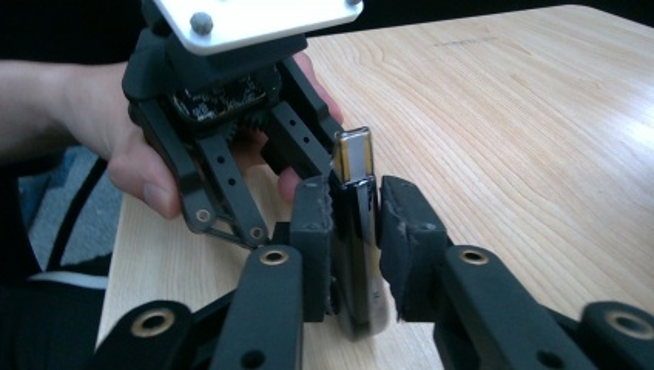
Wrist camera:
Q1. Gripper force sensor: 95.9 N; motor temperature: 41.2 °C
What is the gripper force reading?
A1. 95.9 N

Q2. Give me the range from the camera to the spot at (353, 165). (in mm)
A2. 92 mm.

Q3. please estimate depth for the spot at (96, 219)
(in mm)
A3. 1116 mm.

Q4. Give me the depth of the spot at (361, 232). (in mm)
A4. 96 mm.

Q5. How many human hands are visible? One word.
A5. One

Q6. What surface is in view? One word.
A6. Table

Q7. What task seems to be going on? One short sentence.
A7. A gripper is grasping a small, slim object upright.

